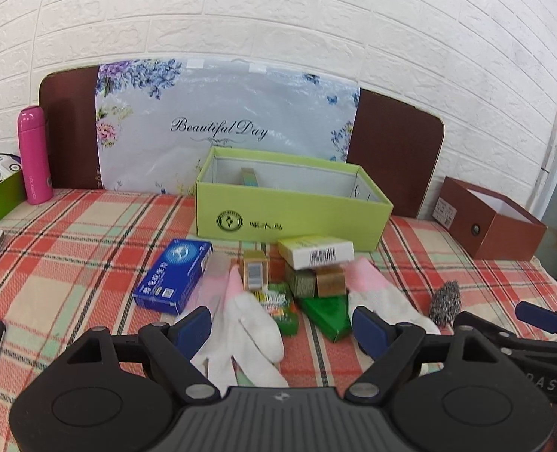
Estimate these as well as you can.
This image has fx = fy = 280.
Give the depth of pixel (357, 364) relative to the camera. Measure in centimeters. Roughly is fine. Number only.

25

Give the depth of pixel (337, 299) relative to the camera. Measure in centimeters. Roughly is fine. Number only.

30

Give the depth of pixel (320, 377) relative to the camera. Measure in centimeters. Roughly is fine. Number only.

23

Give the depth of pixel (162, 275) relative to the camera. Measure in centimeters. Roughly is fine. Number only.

29

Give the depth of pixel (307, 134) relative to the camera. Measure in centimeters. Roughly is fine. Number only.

48

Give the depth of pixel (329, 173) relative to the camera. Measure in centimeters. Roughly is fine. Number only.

51

